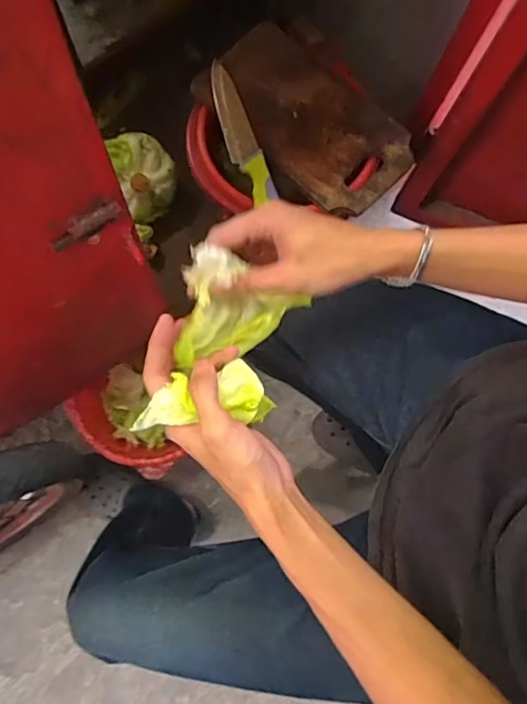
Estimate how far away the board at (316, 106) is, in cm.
67.9
